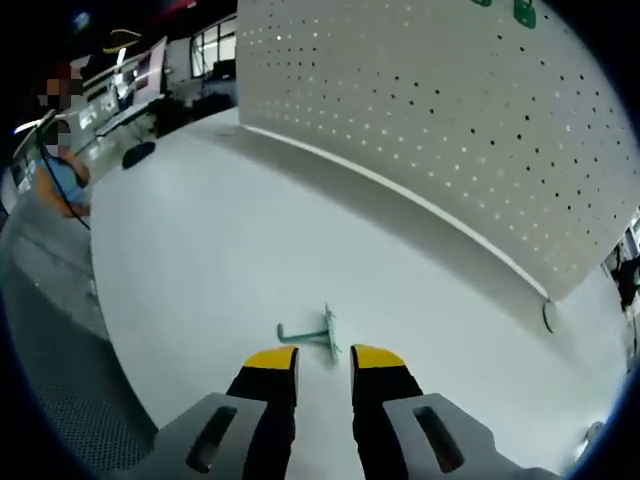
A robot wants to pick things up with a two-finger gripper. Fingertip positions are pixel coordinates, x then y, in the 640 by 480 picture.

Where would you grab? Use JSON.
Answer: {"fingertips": [[313, 336], [349, 332]]}

